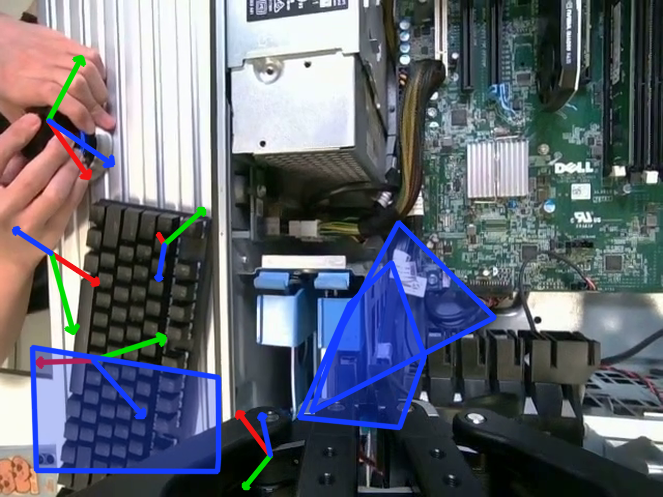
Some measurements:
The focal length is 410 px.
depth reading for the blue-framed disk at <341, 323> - 20.5 centimetres
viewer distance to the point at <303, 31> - 19.4 centimetres
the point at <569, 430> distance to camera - 23.6 centimetres
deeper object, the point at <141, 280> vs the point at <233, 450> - the point at <141, 280>
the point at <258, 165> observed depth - 23.0 centimetres
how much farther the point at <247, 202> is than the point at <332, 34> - 3.4 centimetres
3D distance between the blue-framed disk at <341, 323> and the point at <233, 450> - 12.0 centimetres
